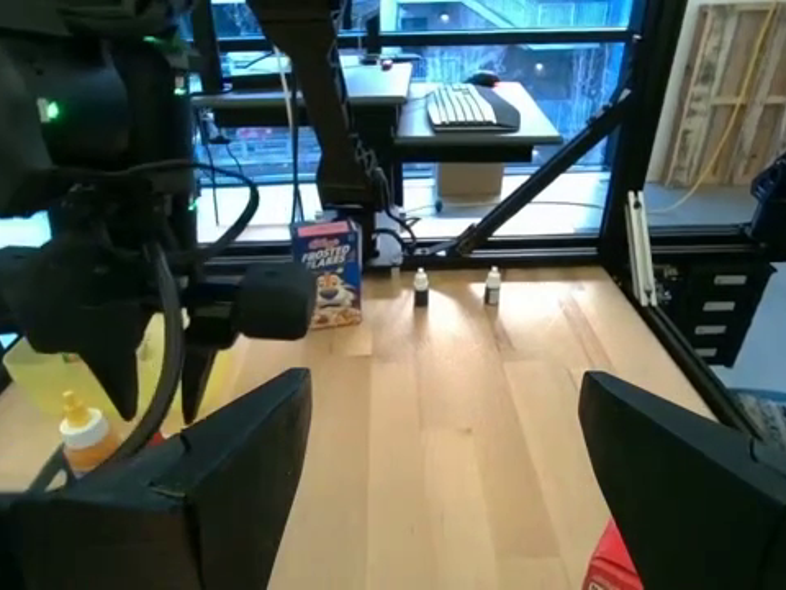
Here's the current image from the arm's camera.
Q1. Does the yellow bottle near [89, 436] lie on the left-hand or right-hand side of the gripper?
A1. left

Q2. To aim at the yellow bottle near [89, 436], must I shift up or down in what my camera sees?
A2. down

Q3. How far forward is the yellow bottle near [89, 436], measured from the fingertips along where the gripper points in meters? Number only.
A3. 0.214

